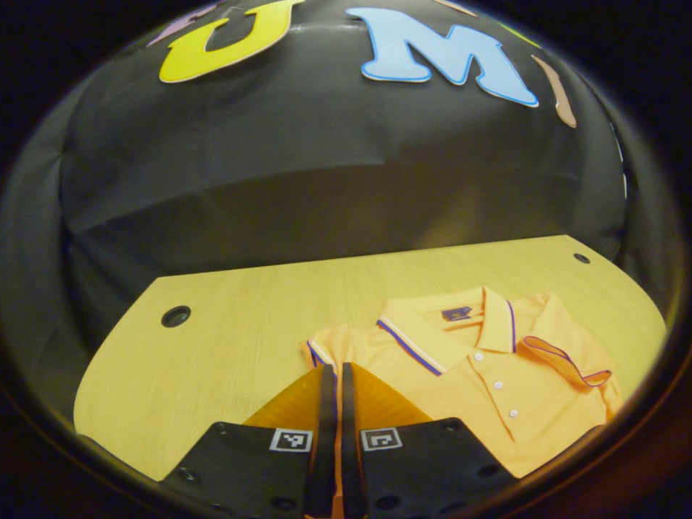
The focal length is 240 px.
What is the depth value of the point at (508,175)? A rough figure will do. 36 cm
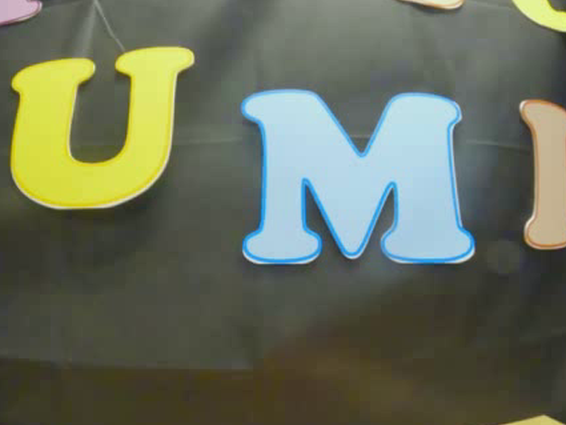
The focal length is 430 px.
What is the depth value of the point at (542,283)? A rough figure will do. 75 cm
